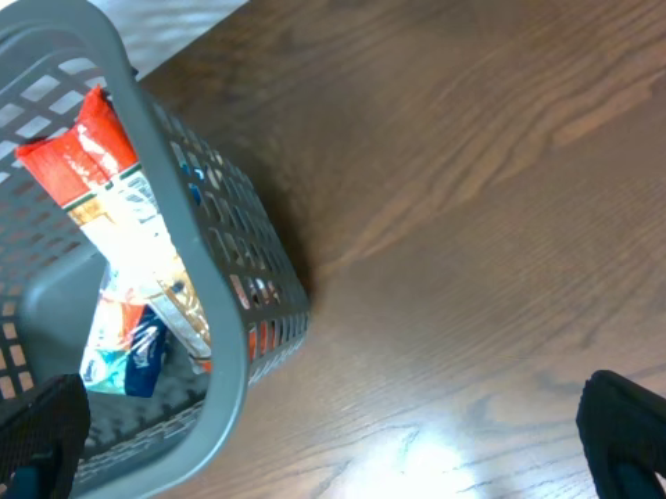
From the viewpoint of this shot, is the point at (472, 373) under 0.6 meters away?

Yes

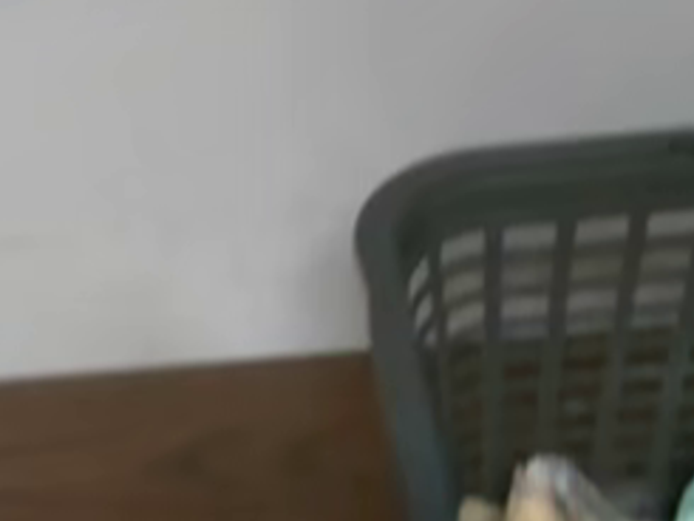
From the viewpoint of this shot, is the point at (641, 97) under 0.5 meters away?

No

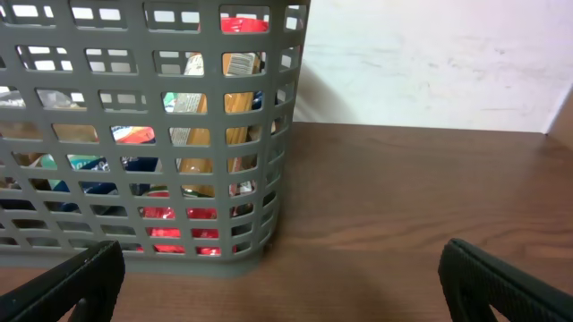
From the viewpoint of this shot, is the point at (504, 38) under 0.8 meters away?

Yes

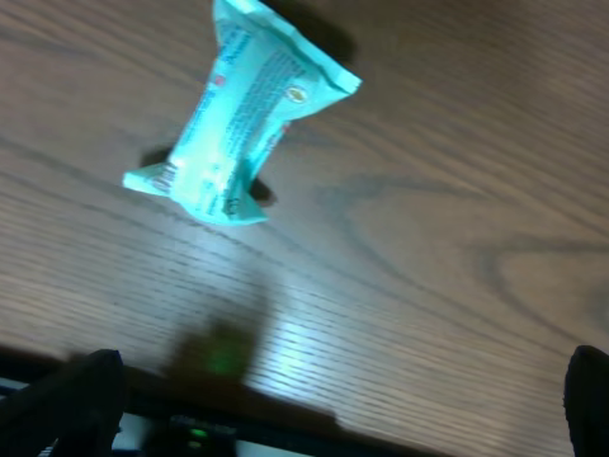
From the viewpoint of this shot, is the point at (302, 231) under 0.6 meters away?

Yes

